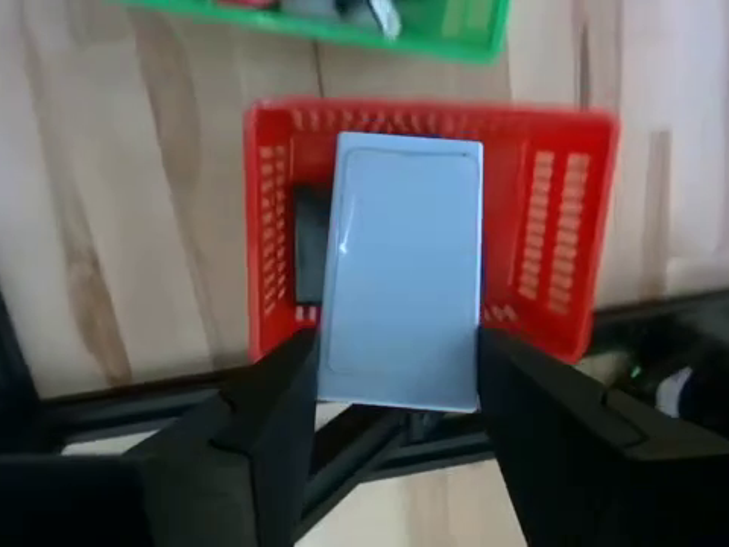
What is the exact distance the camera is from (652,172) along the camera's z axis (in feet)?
0.905

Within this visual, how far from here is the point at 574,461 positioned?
0.067 metres

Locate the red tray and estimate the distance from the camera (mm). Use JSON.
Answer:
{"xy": [561, 199], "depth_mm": 239}

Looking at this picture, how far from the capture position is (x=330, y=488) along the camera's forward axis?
25.6 cm

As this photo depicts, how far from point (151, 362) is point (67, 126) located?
0.129m

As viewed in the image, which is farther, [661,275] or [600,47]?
[661,275]

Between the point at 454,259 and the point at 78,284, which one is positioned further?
the point at 78,284

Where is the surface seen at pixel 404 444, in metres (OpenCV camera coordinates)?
(0.023, 0.099, 0.288)

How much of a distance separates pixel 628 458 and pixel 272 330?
19.3 cm

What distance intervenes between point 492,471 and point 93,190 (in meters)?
0.284

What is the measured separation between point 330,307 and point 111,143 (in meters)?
0.192

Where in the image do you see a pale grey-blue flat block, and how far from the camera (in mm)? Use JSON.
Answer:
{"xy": [401, 259], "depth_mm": 110}

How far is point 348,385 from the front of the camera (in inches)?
4.19

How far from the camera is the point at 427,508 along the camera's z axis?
32.2cm

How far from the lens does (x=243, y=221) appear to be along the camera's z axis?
259 mm

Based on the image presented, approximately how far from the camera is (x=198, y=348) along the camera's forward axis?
10.93 inches

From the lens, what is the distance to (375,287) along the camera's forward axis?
109mm

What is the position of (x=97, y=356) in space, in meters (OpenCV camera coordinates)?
(-0.148, 0.046, 0.273)

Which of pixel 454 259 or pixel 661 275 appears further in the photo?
pixel 661 275
